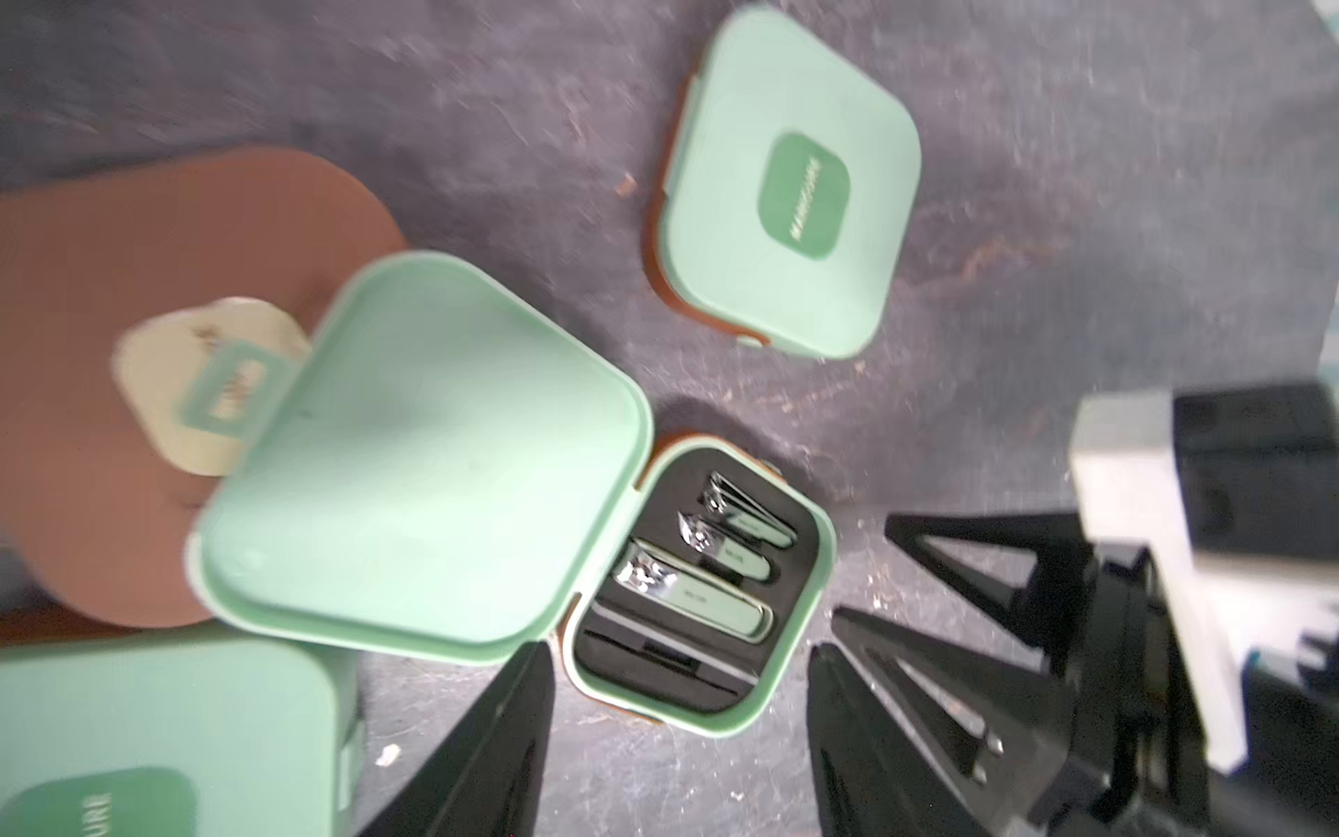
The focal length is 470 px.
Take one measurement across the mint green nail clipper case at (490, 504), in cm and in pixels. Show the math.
Physical size ~ 22.6 cm
Edge pixels: (258, 404), (799, 637)
Apparent size = sqrt((799 - 258)**2 + (637 - 404)**2) = 589 px
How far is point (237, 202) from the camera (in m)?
0.120
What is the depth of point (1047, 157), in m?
0.277
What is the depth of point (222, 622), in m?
0.130
